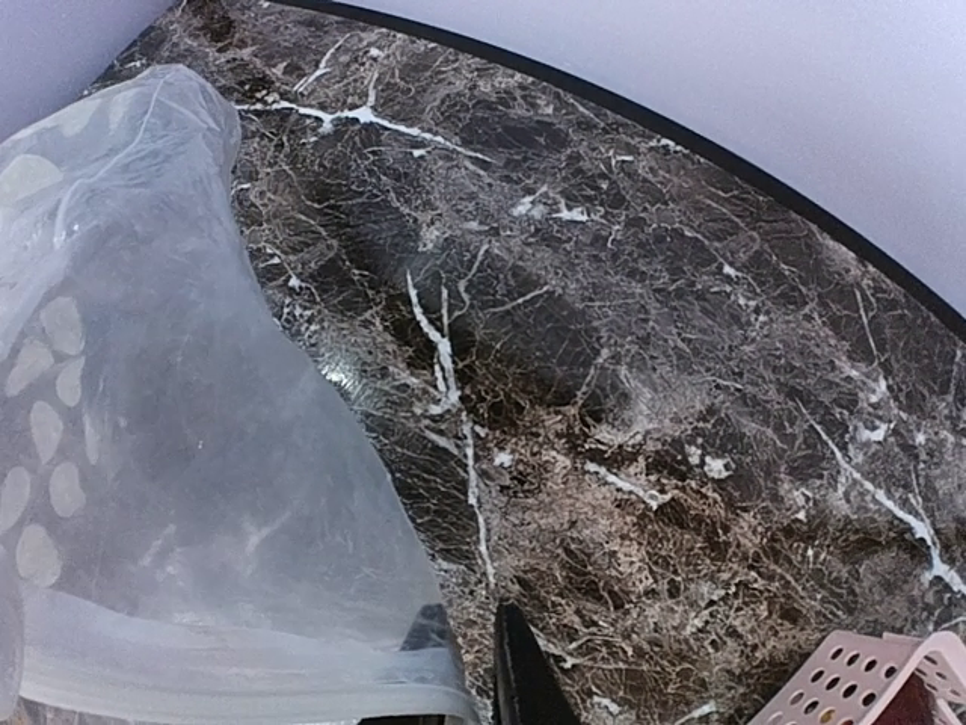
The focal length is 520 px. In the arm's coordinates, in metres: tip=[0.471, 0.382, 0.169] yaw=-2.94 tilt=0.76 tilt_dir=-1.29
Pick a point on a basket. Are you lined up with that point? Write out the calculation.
Basket: pixel (847, 683)
Spot straight below the gripper: (498, 565)
Offset right in the picture ~ 0.158 m
Offset up in the picture ~ -0.068 m
Picture right, in the arm's axes = (cos(yaw), sin(yaw)) = (cos(-2.94), sin(-2.94)) = (-0.980, -0.200)
Picture up, in the arm's axes = (-sin(yaw), cos(yaw)) = (0.200, -0.980)
Move = offset right * picture right + offset up * picture up = 0.158 * (-0.980, -0.200) + (-0.068) * (0.200, -0.980) = (-0.168, 0.035) m
New position = tip + move = (0.471, 0.382) + (-0.168, 0.035) = (0.303, 0.417) m
Distance to move = sqrt((-0.168)**2 + 0.035**2) = 0.172 m
Lined up (within 0.02 m)? 0.172 >= 0.02, so no
